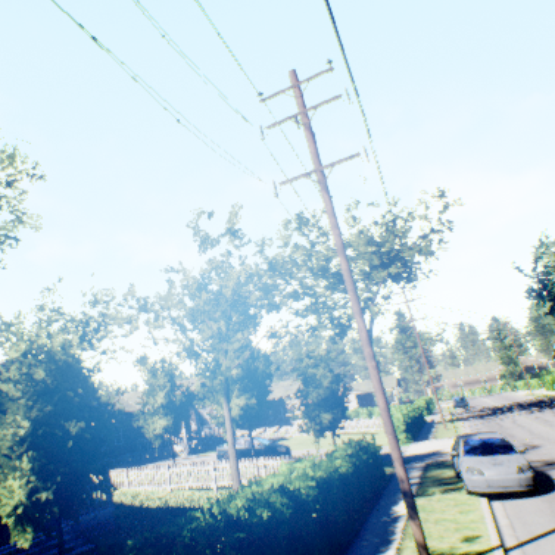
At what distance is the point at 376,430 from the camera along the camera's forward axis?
5156 centimetres

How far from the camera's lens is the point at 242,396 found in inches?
974

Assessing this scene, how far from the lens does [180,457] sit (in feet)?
122

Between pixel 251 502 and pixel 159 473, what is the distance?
18.1 m

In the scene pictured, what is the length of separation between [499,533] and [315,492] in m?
4.56

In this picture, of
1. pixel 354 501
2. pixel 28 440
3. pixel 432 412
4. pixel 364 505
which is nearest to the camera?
pixel 28 440

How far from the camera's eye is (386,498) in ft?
56.5

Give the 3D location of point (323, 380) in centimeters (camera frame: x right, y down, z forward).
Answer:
(202, 516, 2408)

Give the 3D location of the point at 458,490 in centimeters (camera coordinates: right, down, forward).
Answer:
(576, 708, 1675)

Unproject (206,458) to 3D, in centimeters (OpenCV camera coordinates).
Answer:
(-554, 1360, 3481)

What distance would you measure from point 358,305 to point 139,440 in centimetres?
3522

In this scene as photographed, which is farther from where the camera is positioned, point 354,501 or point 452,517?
point 354,501

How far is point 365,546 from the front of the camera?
11924 millimetres

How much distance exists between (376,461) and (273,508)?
11853 mm

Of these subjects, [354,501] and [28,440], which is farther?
[354,501]

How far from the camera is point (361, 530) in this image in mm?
13445

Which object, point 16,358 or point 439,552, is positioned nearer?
point 16,358

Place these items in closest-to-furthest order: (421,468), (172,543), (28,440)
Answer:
(172,543) < (28,440) < (421,468)

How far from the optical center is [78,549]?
47.7 feet

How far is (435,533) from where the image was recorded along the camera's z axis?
40.2ft

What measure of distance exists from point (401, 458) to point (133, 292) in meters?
13.8

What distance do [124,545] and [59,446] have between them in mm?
7565

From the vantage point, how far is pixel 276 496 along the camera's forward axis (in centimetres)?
930
